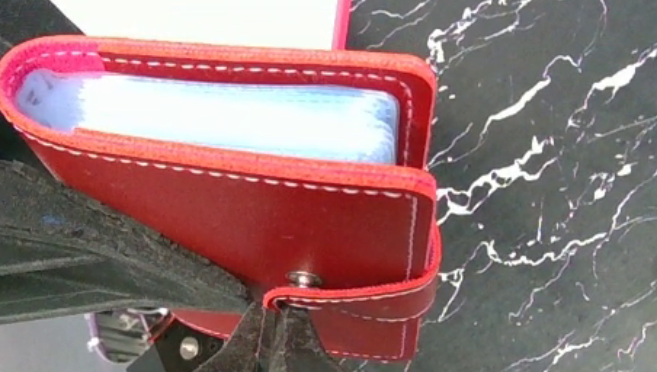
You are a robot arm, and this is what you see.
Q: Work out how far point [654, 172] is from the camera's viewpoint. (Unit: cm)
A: 41.7cm
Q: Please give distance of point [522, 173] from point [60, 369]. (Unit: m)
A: 0.489m
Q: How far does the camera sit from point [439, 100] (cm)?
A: 51.5cm
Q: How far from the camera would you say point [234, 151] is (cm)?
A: 9.8cm
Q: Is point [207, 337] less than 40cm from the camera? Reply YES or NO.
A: NO
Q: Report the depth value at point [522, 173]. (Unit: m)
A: 0.461m
